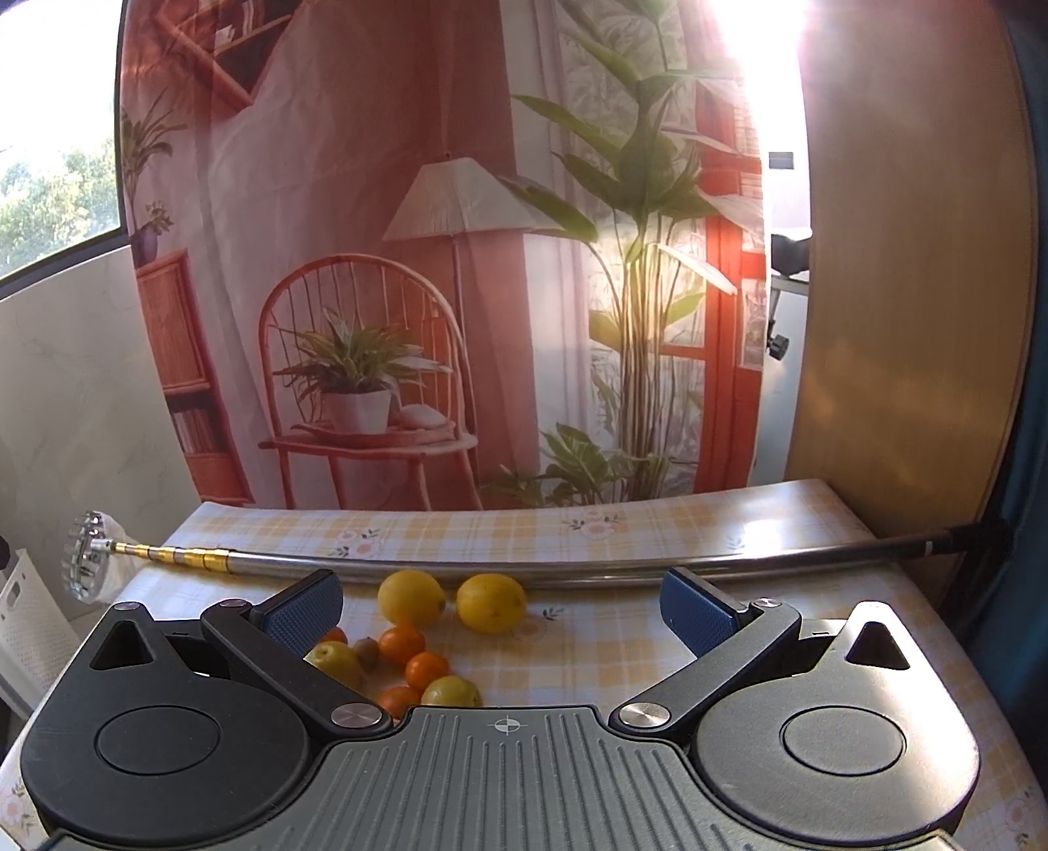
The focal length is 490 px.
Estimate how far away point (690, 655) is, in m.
0.366
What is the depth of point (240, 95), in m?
0.610
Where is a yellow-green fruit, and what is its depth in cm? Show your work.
Pixel: (489, 601)
Edges: (456, 603), (526, 603)
Size in pixels = 526 - 456 = 70 px
Physical size ≈ 6.0 cm
Distance from the camera = focal length · physical size / size in pixels = 490 · 6.0 / 70 = 42.0 cm
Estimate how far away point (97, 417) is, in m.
1.019
